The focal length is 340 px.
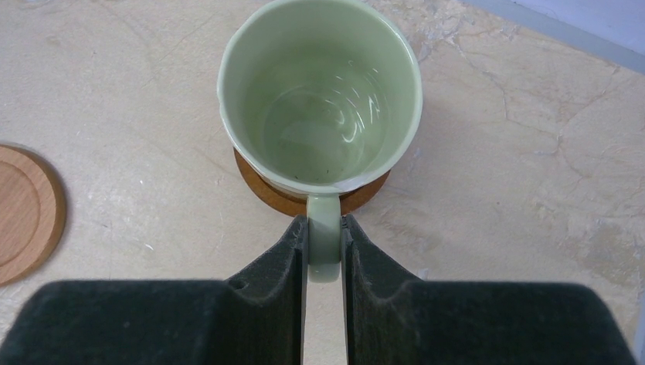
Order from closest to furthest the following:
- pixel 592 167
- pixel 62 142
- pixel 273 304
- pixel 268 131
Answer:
pixel 273 304 < pixel 268 131 < pixel 62 142 < pixel 592 167

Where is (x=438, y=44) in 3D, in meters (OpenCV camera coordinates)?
(0.088, -0.105, 0.253)

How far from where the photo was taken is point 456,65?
252mm

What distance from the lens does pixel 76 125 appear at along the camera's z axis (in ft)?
0.73

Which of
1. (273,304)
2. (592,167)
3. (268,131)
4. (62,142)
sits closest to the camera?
(273,304)

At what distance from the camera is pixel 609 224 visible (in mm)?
247

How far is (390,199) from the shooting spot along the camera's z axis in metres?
0.23

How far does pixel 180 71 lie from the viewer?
233 mm

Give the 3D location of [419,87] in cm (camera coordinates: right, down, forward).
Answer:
(4.1, -4.0, 14.1)

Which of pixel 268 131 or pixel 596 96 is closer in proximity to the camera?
pixel 268 131

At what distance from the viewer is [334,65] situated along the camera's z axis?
177 millimetres

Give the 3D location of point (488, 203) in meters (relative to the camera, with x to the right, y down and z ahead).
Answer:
(0.121, 0.015, 0.241)

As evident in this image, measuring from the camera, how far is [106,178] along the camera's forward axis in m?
0.22

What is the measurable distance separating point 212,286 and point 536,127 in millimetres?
283

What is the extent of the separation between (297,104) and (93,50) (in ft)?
0.50

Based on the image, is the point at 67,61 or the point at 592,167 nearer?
the point at 67,61

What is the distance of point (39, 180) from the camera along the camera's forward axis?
0.21 metres

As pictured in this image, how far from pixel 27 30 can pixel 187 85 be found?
11.1 cm

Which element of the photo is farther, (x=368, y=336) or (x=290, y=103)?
(x=290, y=103)

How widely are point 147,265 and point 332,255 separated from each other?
14.2 cm

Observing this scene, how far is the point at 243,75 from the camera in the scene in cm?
15.1

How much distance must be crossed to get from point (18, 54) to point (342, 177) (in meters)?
0.23

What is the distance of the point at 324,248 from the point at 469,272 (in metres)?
0.14
